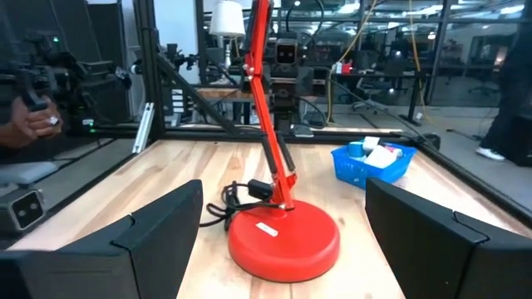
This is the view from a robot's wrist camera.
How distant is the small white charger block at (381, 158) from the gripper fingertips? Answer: about 43.8 centimeters
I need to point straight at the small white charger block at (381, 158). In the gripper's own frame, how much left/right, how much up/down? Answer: right by 20.3 centimeters, down by 13.6 centimeters
